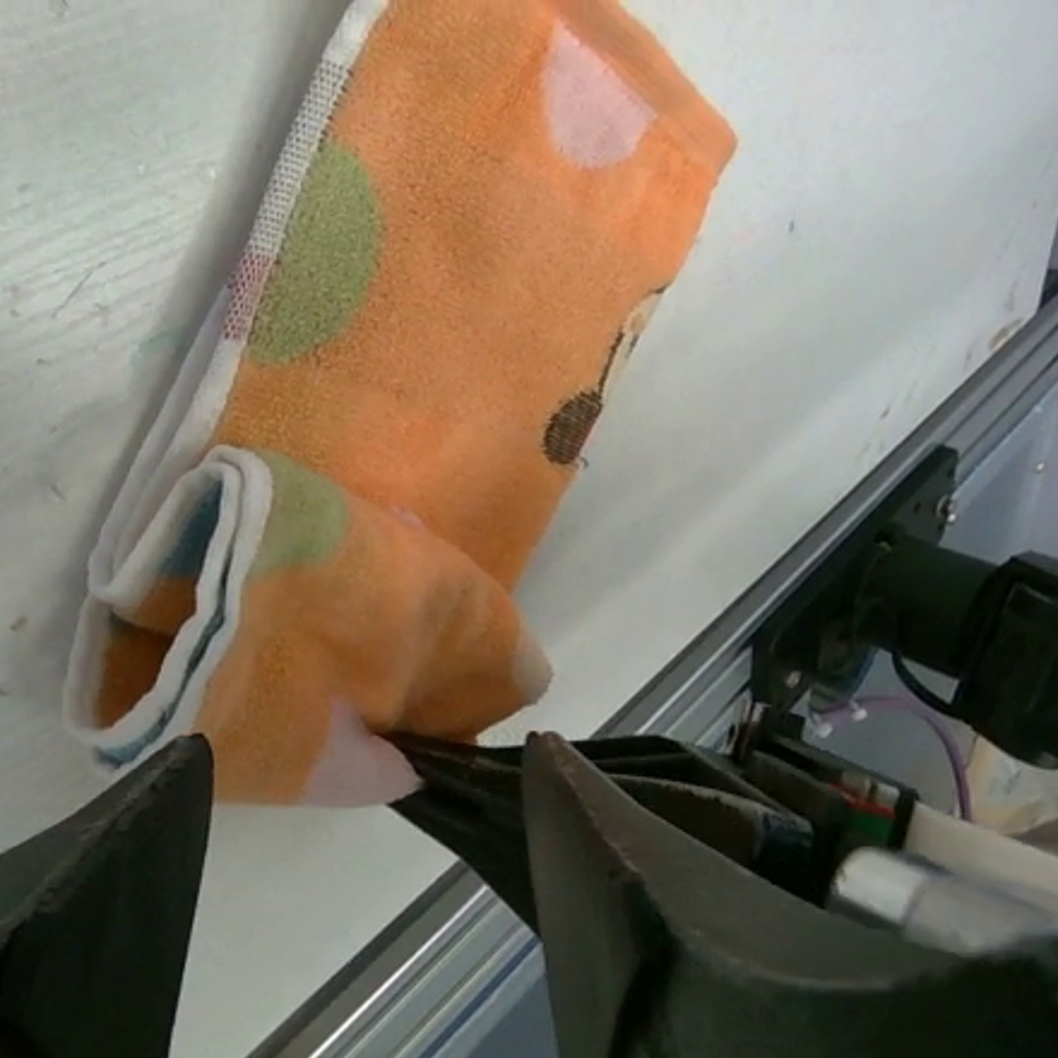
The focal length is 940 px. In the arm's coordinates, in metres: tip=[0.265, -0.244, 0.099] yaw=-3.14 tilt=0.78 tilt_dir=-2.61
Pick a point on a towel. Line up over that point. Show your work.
Towel: pixel (498, 167)
Spot straight below the gripper: (147, 573)
Offset right in the picture ≈ 0.097 m
Offset up in the picture ≈ 0.077 m
Picture right, in the arm's axes = (cos(yaw), sin(yaw)) = (cos(-3.14), sin(-3.14)) = (-1.000, -0.002)
Picture up, in the arm's axes = (-sin(yaw), cos(yaw)) = (0.002, -1.000)
Move = offset right · picture right + offset up · picture up = 0.097 · (-1.000, -0.002) + 0.077 · (0.002, -1.000) = (-0.097, -0.077) m
Target = tip + move = (0.265, -0.244) + (-0.097, -0.077) = (0.168, -0.321) m
Distance to move = √((-0.097)² + (-0.077)²) = 0.124 m
Already lined up (within 0.02 m)? 0.124 ≥ 0.02, so no
